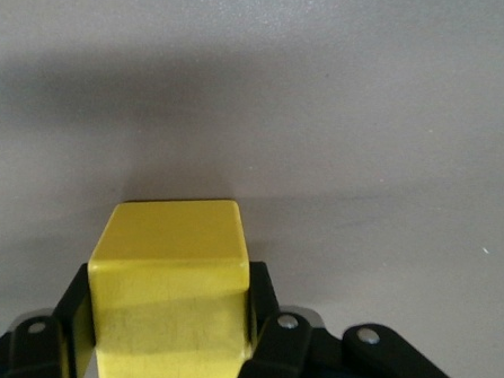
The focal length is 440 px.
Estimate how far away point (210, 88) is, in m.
0.168
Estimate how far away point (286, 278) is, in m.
0.184
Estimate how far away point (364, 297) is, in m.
0.186
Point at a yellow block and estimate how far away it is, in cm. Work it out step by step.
Location: (168, 263)
Edges: (93, 298), (246, 296)
Apparent size = √((246 − 93)² + (298 − 296)²) = 153 px
Physical size ≈ 4.7 cm
Distance from the camera = focal length × physical size / apparent size = 440 × 4.7 / 153 = 13.5 cm
